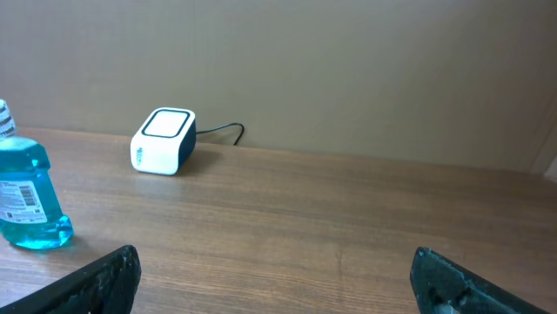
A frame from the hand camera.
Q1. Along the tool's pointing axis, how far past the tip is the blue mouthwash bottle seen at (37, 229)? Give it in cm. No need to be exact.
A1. about 18 cm

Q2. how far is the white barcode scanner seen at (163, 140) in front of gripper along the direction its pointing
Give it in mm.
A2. about 387 mm

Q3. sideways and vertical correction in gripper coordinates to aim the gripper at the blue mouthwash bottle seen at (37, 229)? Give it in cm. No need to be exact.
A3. left: 28 cm; down: 14 cm

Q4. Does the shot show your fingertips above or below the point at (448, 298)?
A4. above

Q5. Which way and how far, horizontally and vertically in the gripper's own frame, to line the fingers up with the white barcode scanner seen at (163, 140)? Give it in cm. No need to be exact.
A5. left: 20 cm; down: 11 cm

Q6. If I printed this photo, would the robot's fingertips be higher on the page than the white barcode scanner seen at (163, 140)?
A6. no

